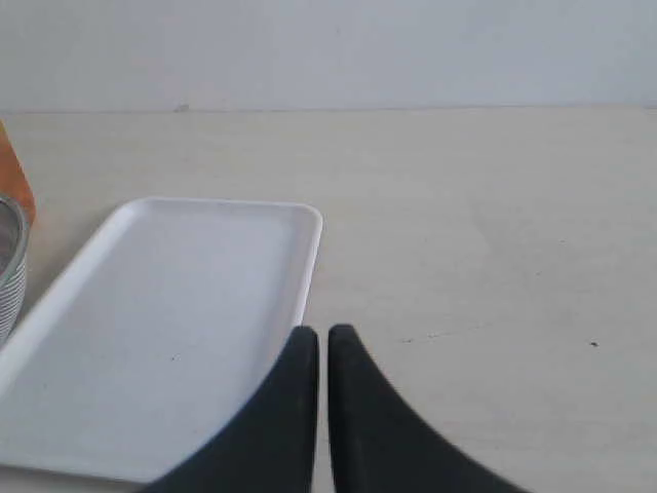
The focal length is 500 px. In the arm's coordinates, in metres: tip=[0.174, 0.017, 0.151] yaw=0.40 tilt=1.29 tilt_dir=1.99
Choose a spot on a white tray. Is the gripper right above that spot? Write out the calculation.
White tray: pixel (155, 319)
Spot straight below the gripper: below the image
Error right in the image: about -0.133 m
Error up in the image: about 0.186 m
Image right, in the arm's axes = (cos(yaw), sin(yaw)) = (cos(0.40), sin(0.40)) = (0.921, 0.389)
Image up, in the arm's axes = (-sin(yaw), cos(yaw)) = (-0.389, 0.921)
Move = error right * image right + error up * image up = -0.133 * (0.921, 0.389) + 0.186 * (-0.389, 0.921) = (-0.195, 0.120) m
Target = tip + move = (0.174, 0.017) + (-0.195, 0.120) = (-0.021, 0.137) m
Distance to move = sqrt((-0.195)^2 + 0.120^2) = 0.229 m
Lined up (within 0.02 m)? 0.229 >= 0.02, so no
